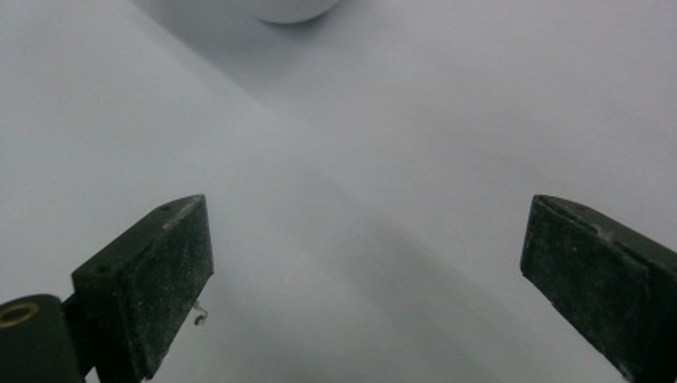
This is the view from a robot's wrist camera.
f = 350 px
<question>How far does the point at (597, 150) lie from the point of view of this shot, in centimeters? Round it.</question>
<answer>15 cm.</answer>
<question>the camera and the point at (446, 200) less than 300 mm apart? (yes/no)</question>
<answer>Yes.</answer>
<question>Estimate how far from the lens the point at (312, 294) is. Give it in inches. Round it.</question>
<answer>5 in.</answer>
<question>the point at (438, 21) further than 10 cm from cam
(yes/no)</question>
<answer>Yes.</answer>
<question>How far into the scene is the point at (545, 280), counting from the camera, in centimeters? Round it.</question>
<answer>8 cm.</answer>
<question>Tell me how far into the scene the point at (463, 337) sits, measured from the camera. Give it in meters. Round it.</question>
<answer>0.13 m.</answer>
